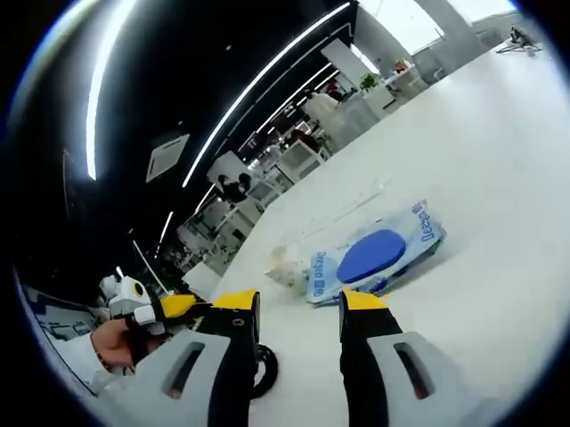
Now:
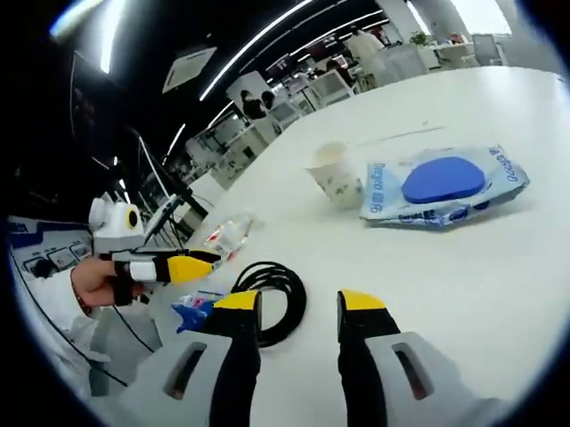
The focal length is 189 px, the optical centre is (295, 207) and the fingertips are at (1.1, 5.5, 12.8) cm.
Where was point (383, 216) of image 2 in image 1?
[323, 299]
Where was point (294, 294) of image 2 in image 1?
[269, 361]
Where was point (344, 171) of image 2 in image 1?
[288, 269]
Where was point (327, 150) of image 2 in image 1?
[275, 253]
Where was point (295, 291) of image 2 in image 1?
[269, 359]
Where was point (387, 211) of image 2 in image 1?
[326, 293]
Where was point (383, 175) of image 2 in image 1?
[324, 263]
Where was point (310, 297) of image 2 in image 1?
[280, 365]
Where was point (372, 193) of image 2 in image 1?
[314, 281]
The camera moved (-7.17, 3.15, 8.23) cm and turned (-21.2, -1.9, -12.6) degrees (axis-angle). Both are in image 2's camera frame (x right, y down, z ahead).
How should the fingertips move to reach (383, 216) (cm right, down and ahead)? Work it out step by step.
In image 1: (323, 299)
Lens distortion: too large to triangulate
Depth ≈ 20.3 cm
Right of the camera ≈ 10.2 cm
Down from the camera ≈ 1.1 cm
From the fingertips = (right, down, depth) - fingertips = (10.2, 1.1, 20.3) - (1.1, 5.5, 12.8) = (9.1, -4.4, 7.5) cm
Between the fingers? no
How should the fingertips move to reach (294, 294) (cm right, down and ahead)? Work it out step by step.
In image 1: (269, 361)
Lens distortion: too large to triangulate
Depth ≈ 19.7 cm
Right of the camera ≈ -0.1 cm
Down from the camera ≈ 9.8 cm
From the fingertips = (right, down, depth) - fingertips = (-0.1, 9.8, 19.7) - (1.1, 5.5, 12.8) = (-1.2, 4.3, 6.9) cm
Between the fingers? no
